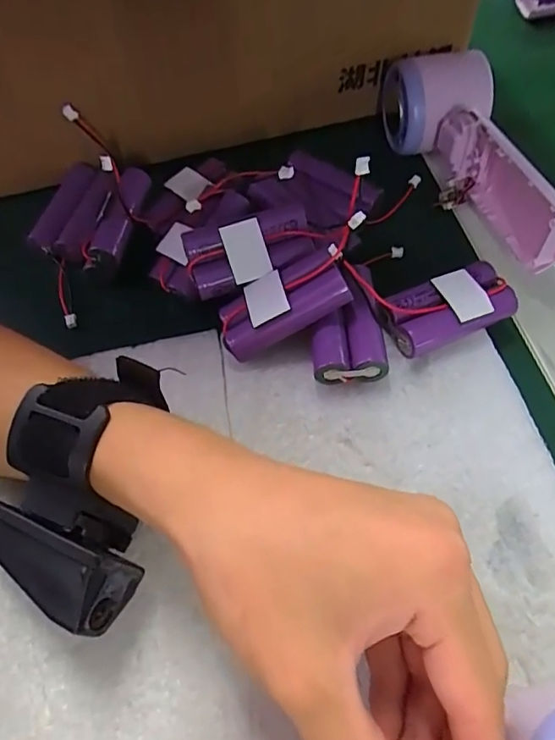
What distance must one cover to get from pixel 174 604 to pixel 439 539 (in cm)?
12.6

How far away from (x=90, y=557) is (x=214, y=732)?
0.277 feet

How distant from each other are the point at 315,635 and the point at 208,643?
89 millimetres

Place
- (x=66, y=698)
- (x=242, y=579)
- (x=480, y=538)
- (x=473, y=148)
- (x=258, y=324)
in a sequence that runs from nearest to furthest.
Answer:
(x=242, y=579) < (x=66, y=698) < (x=480, y=538) < (x=258, y=324) < (x=473, y=148)

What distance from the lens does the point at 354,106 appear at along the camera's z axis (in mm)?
373

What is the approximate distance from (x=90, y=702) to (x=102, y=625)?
3.8 cm

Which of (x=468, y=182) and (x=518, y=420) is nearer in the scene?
(x=518, y=420)

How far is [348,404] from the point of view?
10.29 inches

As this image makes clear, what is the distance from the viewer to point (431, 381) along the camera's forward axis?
0.872 feet

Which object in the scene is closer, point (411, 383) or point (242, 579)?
point (242, 579)

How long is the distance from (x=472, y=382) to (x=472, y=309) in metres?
0.04

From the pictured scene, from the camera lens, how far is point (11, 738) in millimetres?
197

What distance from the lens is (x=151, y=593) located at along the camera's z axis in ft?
0.73

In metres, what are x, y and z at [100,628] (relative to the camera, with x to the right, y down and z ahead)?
(-0.065, 0.095, 0.192)

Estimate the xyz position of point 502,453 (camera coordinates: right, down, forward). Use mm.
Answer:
(105, 39, 244)

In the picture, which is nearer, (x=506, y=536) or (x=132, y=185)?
(x=506, y=536)

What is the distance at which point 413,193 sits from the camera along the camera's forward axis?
0.35 metres

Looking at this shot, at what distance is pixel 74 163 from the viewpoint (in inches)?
13.28

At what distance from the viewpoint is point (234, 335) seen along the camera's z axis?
265 millimetres

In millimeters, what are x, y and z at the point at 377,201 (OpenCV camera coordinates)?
(63, -106, 327)

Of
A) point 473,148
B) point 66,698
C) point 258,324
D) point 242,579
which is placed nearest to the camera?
point 242,579

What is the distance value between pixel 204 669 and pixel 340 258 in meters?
0.19

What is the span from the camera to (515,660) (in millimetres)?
206
